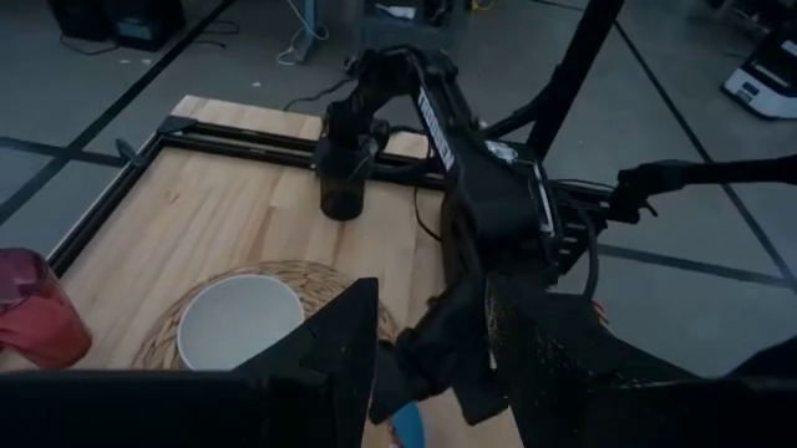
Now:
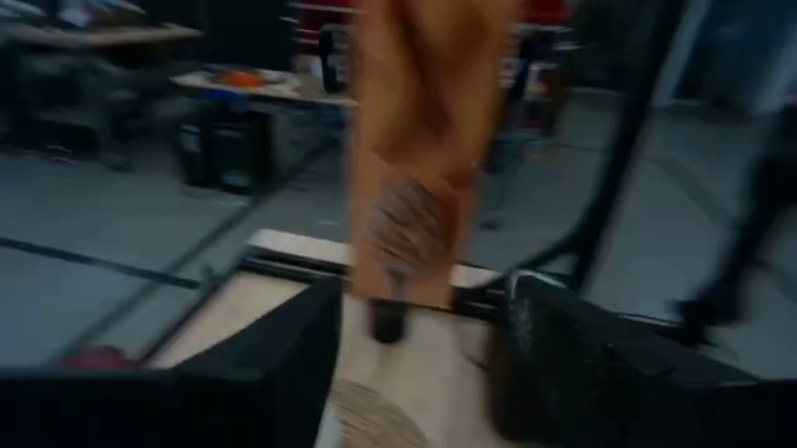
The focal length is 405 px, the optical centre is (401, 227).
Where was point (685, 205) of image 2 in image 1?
[625, 66]
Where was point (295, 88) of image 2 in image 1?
out of view
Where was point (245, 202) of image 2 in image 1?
[152, 59]
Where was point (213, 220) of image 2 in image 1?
[118, 83]
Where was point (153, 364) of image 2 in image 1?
[81, 258]
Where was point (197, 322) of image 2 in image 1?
[124, 210]
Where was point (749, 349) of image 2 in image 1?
[658, 203]
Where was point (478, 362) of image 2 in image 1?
[436, 235]
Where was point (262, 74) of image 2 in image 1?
out of view
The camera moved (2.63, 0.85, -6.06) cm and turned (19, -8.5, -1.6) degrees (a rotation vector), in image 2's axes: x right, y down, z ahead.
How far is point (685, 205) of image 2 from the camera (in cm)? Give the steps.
In image 1: (625, 66)
Lens distortion: small
Without the rotation = (625, 66) rotated by (-19, 8.5, 1.6) degrees = (694, 207)
Parallax in x = 694 - 685 = 9 px, too small to triangulate
Depth by eye ≈ 381.1 cm
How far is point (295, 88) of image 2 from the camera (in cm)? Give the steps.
In image 1: out of view, so can't triangulate
Depth by eye ≈ 320.0 cm
